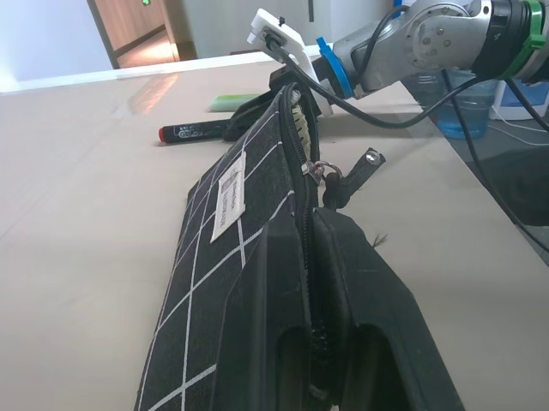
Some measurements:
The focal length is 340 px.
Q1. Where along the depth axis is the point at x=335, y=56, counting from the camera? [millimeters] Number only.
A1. 316

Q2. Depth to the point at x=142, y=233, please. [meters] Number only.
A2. 0.266

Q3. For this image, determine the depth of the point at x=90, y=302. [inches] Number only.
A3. 8.5

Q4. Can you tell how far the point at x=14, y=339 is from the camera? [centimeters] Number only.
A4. 20.2

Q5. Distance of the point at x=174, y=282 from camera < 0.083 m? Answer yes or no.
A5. No.

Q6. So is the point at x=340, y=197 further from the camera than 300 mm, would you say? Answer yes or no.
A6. No.

